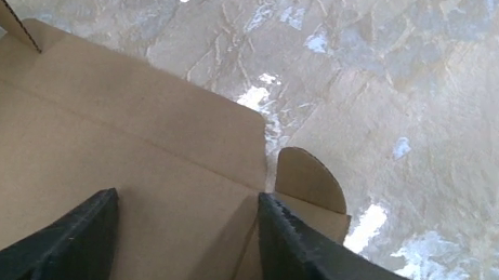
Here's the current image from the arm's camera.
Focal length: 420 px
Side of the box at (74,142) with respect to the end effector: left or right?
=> left
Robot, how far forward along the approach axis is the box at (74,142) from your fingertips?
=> 24 millimeters
